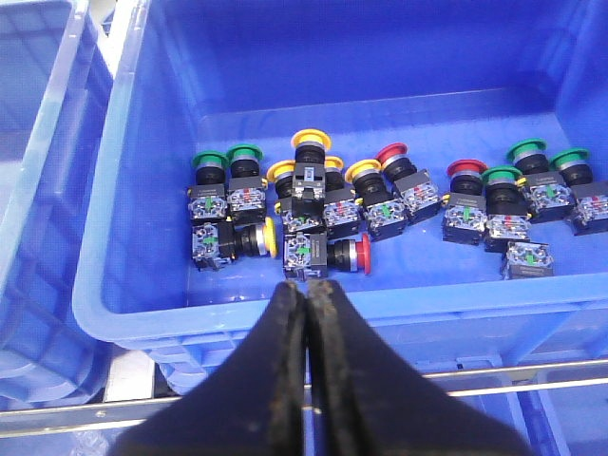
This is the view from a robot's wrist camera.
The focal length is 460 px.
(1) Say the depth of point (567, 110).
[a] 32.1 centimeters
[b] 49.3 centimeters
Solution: b
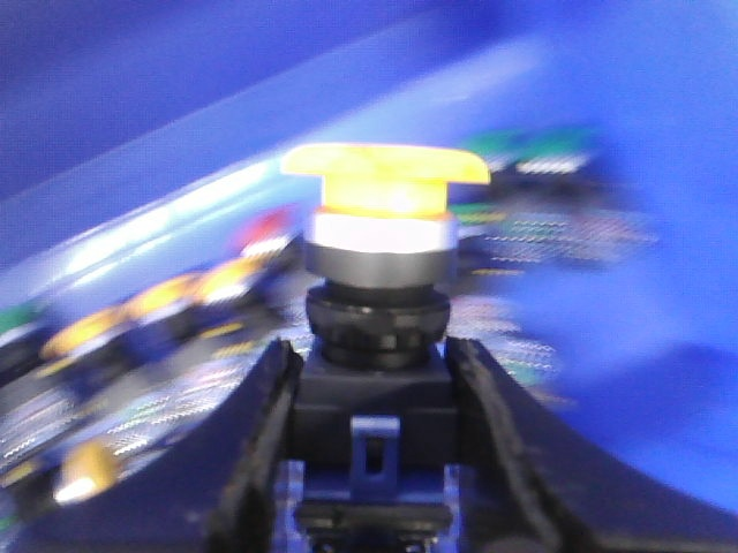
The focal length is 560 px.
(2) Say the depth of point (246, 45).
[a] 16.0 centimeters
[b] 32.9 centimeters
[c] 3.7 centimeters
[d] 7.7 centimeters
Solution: b
